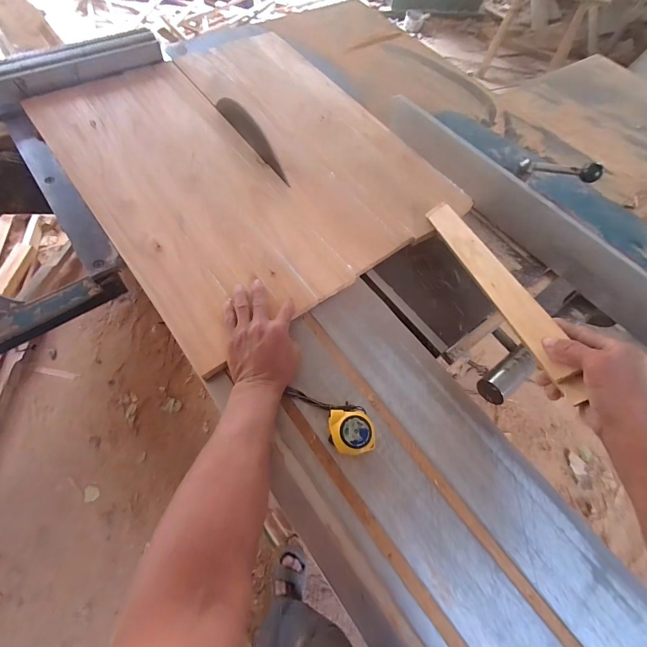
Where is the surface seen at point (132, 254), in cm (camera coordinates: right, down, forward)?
(-30.3, -10.9, 53.2)

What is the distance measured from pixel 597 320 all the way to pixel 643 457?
0.431m

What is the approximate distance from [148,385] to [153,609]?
128.2 cm

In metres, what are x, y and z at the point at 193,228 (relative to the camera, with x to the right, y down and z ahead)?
(-0.220, -0.162, 0.570)

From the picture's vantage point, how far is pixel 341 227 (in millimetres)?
606

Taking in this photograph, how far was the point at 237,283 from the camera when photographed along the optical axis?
523 millimetres

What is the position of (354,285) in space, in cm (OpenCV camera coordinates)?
(5.3, -6.4, 56.9)

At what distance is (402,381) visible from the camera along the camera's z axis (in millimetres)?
504

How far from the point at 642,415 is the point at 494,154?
0.555 metres

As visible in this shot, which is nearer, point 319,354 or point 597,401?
point 597,401

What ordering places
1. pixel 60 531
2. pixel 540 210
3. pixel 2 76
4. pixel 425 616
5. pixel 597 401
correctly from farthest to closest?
pixel 60 531
pixel 2 76
pixel 540 210
pixel 425 616
pixel 597 401

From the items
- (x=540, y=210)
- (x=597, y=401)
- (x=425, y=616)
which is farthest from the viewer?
(x=540, y=210)

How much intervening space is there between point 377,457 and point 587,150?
0.879 m

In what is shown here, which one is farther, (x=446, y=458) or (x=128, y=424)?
(x=128, y=424)

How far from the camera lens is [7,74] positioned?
65.7 centimetres

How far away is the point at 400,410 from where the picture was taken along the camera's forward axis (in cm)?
48.5

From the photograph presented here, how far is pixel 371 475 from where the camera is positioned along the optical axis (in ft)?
1.458

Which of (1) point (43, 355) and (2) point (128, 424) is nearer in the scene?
(2) point (128, 424)

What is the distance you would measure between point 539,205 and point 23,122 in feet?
3.413

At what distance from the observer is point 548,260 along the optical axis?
62.2cm

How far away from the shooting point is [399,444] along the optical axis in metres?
0.465

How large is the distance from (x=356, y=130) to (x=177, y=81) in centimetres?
41.6

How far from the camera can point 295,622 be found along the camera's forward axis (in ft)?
2.643
